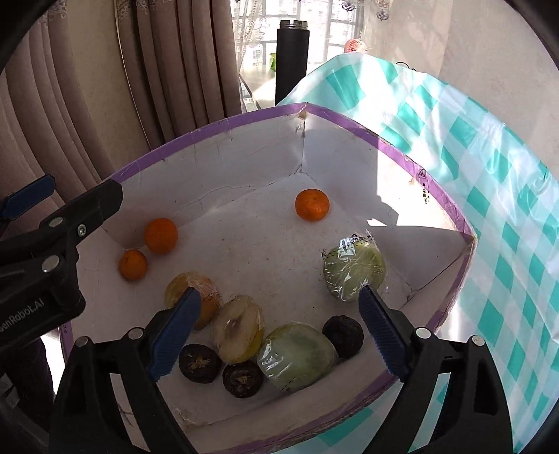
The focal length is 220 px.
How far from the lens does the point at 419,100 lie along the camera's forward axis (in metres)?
0.316

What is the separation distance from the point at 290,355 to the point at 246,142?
0.765 ft

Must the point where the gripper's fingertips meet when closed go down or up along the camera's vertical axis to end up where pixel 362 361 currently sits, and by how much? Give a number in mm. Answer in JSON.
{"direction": "down", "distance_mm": 59}

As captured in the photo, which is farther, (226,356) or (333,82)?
(333,82)

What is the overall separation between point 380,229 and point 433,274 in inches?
3.36

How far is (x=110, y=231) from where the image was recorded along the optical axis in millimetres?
205

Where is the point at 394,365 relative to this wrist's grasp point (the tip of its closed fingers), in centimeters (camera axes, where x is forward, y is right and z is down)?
(-6.6, 4.3, 1.6)

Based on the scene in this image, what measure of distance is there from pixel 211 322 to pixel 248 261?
0.083 m

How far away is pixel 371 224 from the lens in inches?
9.74

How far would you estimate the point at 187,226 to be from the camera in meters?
0.275

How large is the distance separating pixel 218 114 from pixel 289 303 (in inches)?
27.64

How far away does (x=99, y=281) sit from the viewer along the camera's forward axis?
166 millimetres

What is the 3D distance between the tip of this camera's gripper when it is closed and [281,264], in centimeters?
11.3

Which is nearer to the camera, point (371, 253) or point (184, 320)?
point (184, 320)

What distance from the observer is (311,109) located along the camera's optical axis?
0.233 m

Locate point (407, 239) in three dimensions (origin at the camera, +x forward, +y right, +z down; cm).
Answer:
(20.2, 13.5, 0.9)

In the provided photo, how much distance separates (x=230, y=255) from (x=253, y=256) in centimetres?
2.9

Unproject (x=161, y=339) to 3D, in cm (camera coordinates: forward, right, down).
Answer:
(6.5, -4.5, 4.1)

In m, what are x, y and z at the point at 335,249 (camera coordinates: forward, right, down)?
(0.206, 0.053, 0.018)

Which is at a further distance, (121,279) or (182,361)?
(121,279)

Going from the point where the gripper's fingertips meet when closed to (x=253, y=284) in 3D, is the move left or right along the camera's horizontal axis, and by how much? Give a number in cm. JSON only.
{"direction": "left", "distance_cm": 3.1}

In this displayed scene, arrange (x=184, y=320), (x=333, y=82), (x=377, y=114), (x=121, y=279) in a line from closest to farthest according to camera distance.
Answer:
(x=184, y=320)
(x=121, y=279)
(x=333, y=82)
(x=377, y=114)

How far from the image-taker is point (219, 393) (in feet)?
0.526

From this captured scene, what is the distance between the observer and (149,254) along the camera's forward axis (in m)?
0.250

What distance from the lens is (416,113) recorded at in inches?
12.20

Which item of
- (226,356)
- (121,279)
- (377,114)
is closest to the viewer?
(226,356)

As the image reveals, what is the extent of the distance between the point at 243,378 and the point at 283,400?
0.040 meters
